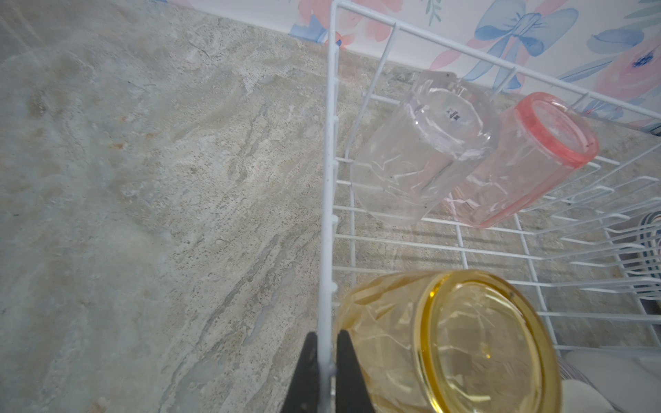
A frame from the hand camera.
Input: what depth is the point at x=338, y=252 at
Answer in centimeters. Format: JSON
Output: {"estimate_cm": 21}
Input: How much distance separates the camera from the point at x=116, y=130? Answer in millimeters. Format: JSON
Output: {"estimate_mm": 205}
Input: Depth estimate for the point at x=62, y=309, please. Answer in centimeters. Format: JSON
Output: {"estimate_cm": 15}
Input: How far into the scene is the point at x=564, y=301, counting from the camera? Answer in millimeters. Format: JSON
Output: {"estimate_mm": 259}
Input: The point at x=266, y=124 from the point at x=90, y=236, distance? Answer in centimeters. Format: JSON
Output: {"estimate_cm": 17}
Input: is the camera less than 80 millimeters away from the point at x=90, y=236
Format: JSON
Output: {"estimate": false}
